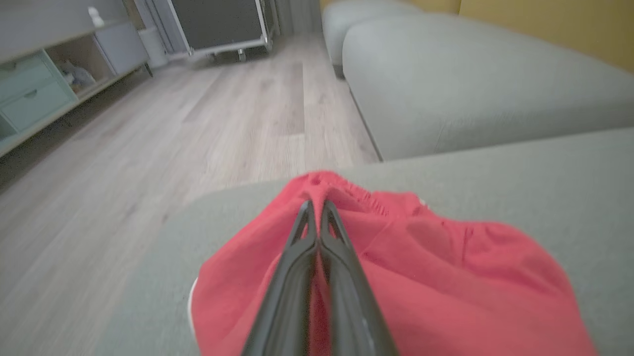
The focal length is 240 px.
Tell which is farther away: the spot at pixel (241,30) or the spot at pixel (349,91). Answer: the spot at pixel (241,30)
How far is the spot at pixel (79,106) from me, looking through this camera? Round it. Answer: about 1.9 m
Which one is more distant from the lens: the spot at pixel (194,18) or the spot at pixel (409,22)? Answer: the spot at pixel (194,18)
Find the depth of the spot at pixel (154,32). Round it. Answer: about 2.3 m
